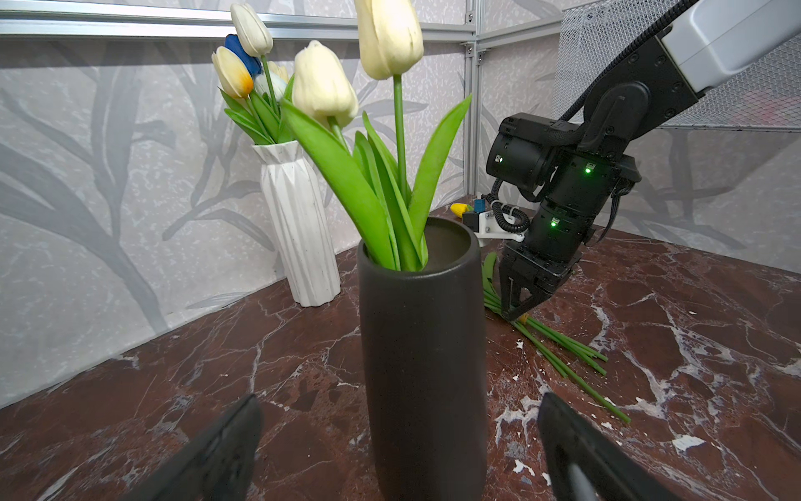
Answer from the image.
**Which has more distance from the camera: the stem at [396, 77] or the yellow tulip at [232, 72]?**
The yellow tulip.

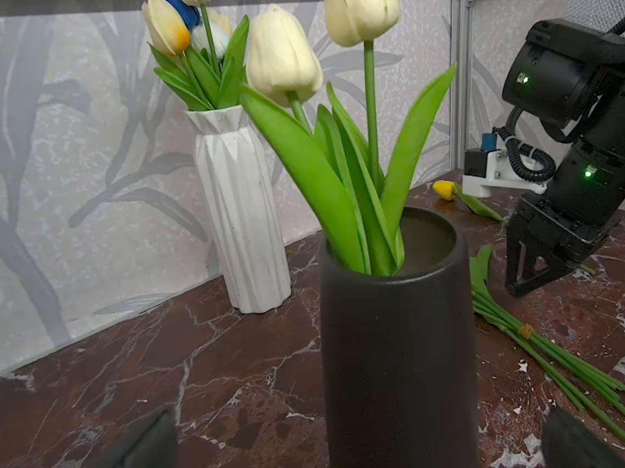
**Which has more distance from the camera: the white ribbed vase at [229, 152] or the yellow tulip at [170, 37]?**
The white ribbed vase.

